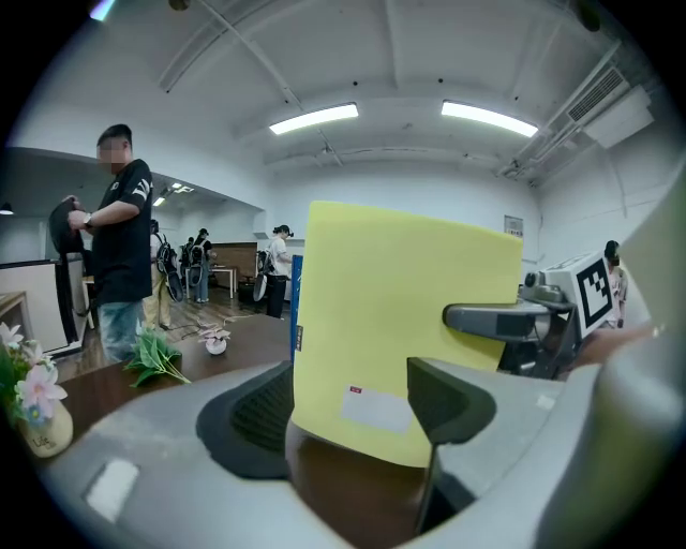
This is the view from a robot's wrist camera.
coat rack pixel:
Not in this picture.
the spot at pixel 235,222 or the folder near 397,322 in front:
The folder near 397,322.
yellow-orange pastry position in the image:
Not found.
